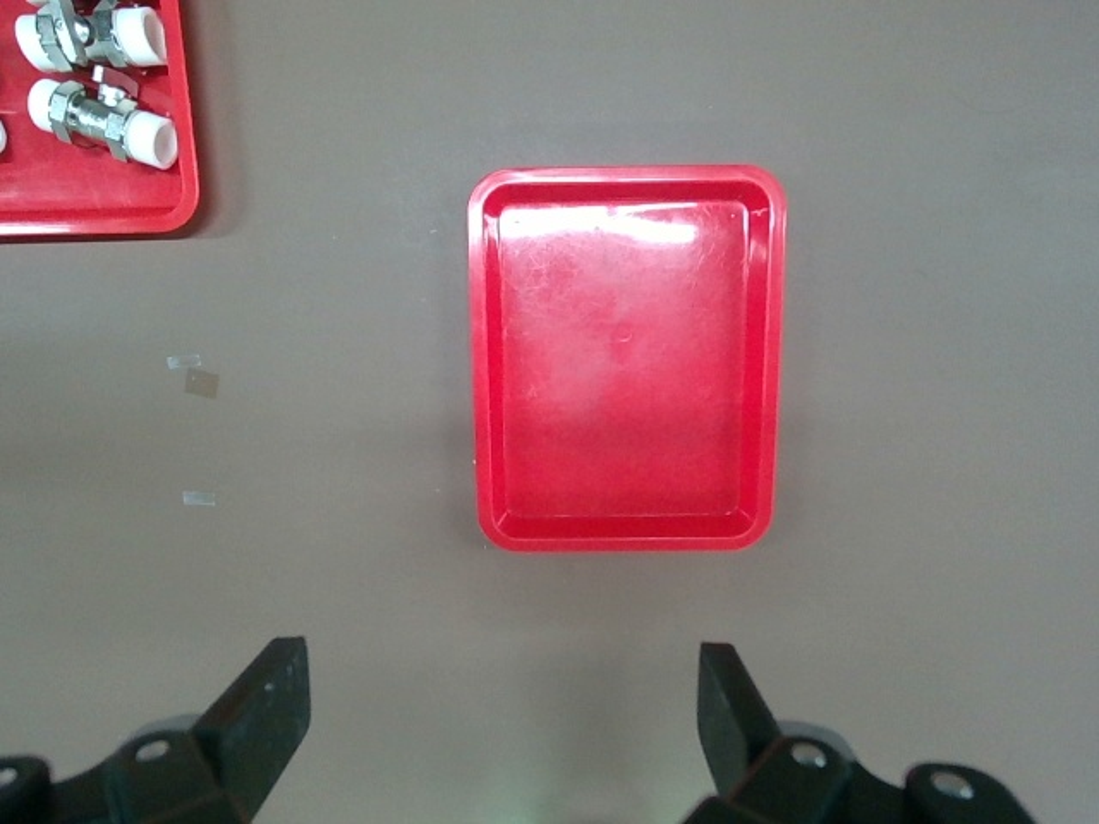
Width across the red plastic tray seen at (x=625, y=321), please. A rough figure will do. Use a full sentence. The red plastic tray seen at (x=625, y=321) is roughly 26 centimetres across.
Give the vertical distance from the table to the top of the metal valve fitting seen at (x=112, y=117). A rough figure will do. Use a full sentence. Measured up from the table, the highest point of the metal valve fitting seen at (x=112, y=117) is at 5 centimetres.
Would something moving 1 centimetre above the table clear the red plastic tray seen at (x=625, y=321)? nope
